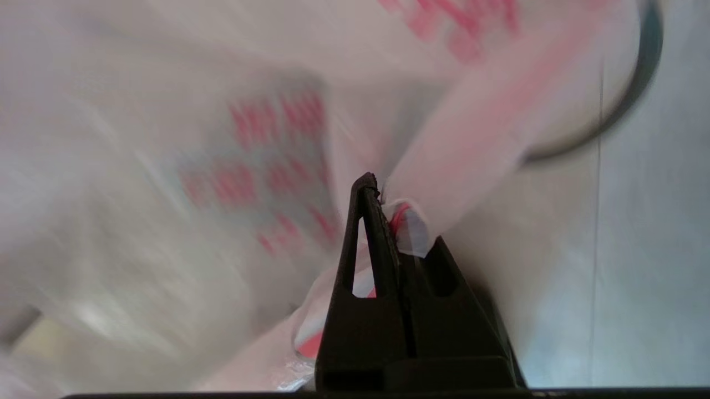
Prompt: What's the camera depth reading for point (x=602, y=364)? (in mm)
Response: Seen from the camera, point (x=602, y=364) lies at a depth of 674 millimeters.

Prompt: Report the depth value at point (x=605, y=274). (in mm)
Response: From the lens, point (x=605, y=274) is about 603 millimeters away.

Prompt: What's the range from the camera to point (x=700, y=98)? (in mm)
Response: The distance from the camera to point (x=700, y=98) is 421 millimeters.

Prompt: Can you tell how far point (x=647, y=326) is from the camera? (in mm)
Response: From where the picture was taken, point (x=647, y=326) is about 650 millimeters away.

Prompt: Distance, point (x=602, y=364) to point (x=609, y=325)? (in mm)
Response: The segment joining point (x=602, y=364) and point (x=609, y=325) has a length of 89 millimeters.

